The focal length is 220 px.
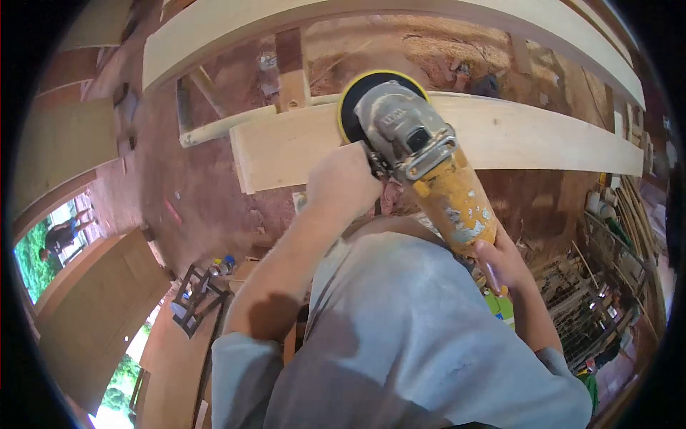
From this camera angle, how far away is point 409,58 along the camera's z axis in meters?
0.925

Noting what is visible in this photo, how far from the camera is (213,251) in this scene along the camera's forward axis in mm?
1556

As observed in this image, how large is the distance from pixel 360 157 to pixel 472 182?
6.40 inches

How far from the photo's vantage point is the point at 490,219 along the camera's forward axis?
29.4 cm

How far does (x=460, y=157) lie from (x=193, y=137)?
62.7 cm

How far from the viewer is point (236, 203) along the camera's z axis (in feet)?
4.505

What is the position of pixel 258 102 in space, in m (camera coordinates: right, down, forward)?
(-0.496, -0.629, 1.025)

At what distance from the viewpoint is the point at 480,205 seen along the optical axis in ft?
0.926

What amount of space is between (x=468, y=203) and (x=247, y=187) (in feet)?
1.397

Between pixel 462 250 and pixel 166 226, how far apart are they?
6.903 feet

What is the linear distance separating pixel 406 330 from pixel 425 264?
12.2 cm

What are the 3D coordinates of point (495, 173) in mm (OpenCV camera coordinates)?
(1007, -292, 1241)

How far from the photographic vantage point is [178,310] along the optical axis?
3.720 ft

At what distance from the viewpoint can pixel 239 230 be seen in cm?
144.8

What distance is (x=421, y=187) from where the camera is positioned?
277mm

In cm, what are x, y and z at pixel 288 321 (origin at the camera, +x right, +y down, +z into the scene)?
(-8.0, 13.9, 25.9)

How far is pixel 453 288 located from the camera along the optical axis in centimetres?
27.5

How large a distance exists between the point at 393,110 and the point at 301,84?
0.228m
